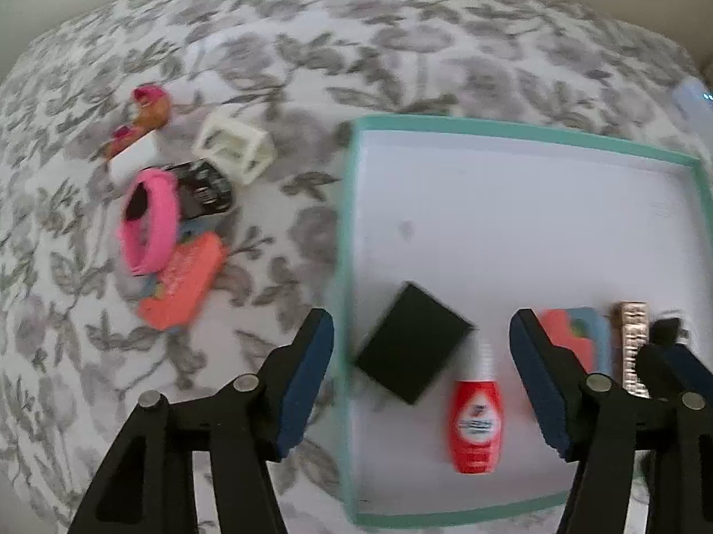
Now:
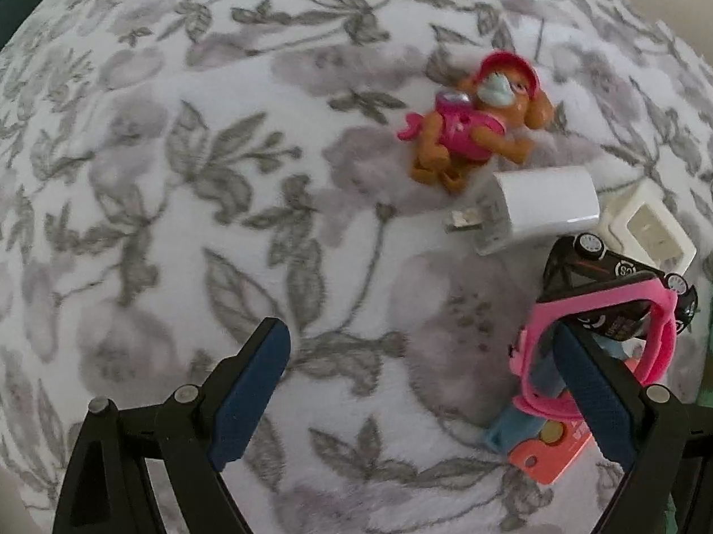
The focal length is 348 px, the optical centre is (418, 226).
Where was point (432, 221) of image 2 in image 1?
[122, 197]
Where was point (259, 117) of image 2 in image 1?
[66, 182]
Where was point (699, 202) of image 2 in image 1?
[339, 92]
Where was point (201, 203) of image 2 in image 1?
[48, 233]
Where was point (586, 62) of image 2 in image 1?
[232, 48]
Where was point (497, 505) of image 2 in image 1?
[168, 364]
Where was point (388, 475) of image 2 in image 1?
[114, 345]
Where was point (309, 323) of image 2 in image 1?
[82, 268]
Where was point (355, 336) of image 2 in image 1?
[96, 267]
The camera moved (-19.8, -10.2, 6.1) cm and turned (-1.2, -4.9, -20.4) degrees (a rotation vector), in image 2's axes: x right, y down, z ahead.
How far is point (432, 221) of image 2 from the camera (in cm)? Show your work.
Match in image 1: (122, 197)
Lens distortion: too large to triangulate
Depth ≈ 15.5 cm
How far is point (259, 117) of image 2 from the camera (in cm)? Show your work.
Match in image 1: (66, 182)
Lens distortion: too large to triangulate
Depth ≈ 15.7 cm
